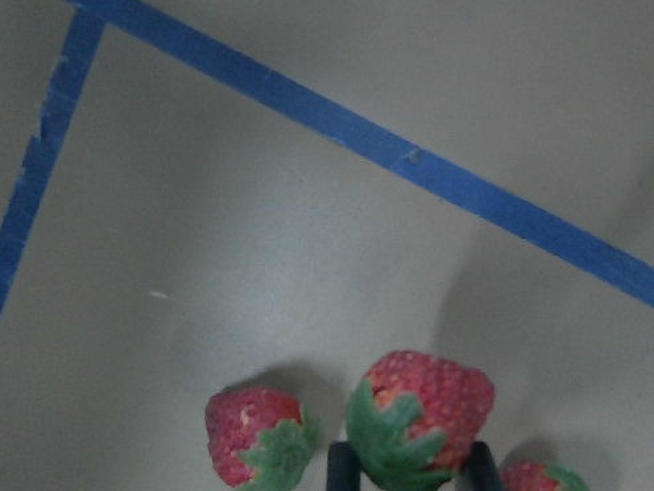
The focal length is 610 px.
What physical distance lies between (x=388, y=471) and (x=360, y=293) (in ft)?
0.18

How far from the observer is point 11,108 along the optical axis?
0.19 metres

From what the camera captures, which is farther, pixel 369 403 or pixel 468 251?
pixel 468 251

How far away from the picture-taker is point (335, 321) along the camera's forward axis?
18.5cm

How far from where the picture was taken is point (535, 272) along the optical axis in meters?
0.17

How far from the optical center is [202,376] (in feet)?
0.65

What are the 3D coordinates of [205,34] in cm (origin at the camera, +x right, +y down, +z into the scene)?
(-3.4, -5.9, 17.5)

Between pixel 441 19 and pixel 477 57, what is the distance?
1.4cm

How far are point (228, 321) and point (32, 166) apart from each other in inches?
3.00

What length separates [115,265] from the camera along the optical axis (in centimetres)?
19.5

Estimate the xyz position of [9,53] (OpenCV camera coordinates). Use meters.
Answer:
(-0.093, -0.056, 0.187)

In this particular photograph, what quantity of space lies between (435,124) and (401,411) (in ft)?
0.26

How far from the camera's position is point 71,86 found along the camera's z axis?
0.18 m

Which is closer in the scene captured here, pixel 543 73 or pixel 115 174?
pixel 543 73

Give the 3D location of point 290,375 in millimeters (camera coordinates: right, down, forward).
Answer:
(-11, 41, 192)

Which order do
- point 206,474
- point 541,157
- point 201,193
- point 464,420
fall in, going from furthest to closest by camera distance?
point 206,474 > point 201,193 > point 541,157 > point 464,420

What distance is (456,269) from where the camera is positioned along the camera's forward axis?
0.17 metres

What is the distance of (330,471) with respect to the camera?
0.465 feet

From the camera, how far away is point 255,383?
0.639ft

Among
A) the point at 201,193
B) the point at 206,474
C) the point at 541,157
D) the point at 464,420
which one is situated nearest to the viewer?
the point at 464,420

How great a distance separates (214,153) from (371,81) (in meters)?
0.05

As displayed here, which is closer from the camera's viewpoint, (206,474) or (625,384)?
(625,384)

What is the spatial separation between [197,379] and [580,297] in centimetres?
12.0
